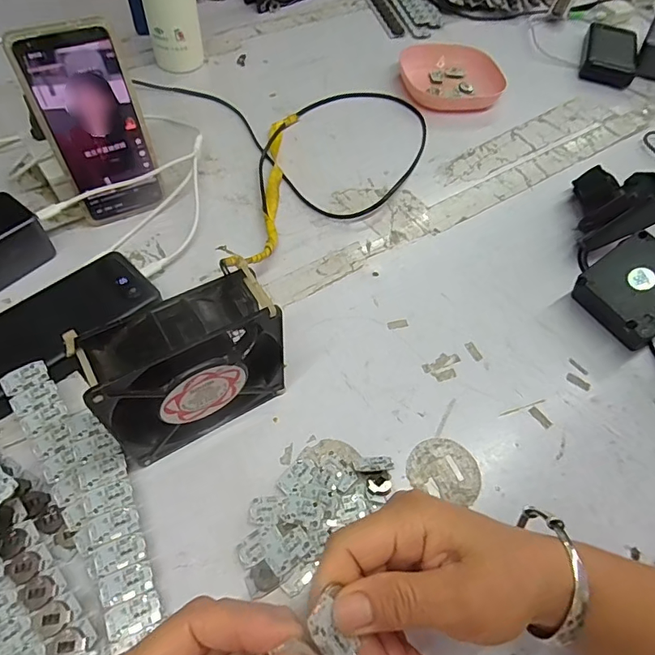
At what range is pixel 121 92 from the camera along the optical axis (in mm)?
407

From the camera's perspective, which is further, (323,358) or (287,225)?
(287,225)

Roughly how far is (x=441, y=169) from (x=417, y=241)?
130mm

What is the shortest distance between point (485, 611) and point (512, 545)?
0.124 feet

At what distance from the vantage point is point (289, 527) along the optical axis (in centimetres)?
31.2

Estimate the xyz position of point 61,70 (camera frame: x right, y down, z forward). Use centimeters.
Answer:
(-21.6, -20.8, 37.5)

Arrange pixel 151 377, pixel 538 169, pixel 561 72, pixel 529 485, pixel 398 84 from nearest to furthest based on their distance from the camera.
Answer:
pixel 151 377, pixel 529 485, pixel 538 169, pixel 398 84, pixel 561 72

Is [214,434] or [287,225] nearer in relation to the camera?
[214,434]

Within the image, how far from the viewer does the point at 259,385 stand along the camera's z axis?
1.164ft

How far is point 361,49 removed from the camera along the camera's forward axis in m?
0.698

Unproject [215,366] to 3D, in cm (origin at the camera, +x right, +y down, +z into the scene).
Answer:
(-7.1, 2.5, 29.4)

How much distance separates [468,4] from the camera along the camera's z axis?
0.795m

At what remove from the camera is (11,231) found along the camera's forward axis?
15.60 inches

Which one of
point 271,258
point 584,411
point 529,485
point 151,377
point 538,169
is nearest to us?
point 151,377

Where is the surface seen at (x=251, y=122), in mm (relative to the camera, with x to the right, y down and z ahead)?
(-95, -259, 582)

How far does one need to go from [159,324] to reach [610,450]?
0.352 metres

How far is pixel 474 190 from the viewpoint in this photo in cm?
53.7

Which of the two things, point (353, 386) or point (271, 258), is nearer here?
point (353, 386)

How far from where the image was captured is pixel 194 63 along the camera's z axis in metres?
0.629

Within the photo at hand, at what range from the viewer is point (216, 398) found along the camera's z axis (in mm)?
321

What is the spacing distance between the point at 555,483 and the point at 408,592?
203 mm

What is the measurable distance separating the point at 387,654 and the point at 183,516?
16.7 centimetres

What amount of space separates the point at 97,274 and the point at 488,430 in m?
0.356
